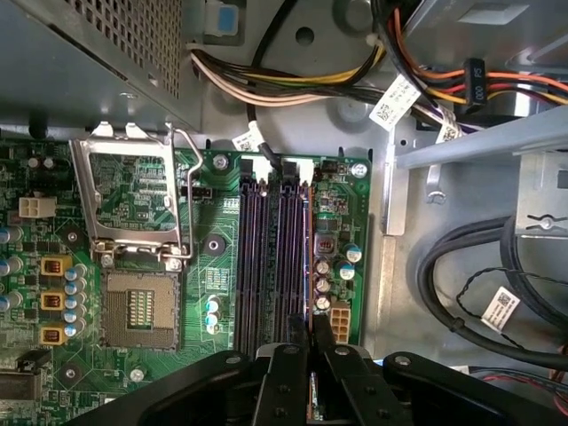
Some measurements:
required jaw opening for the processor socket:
4.0 cm
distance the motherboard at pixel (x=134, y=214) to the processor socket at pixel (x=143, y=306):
5.0 cm
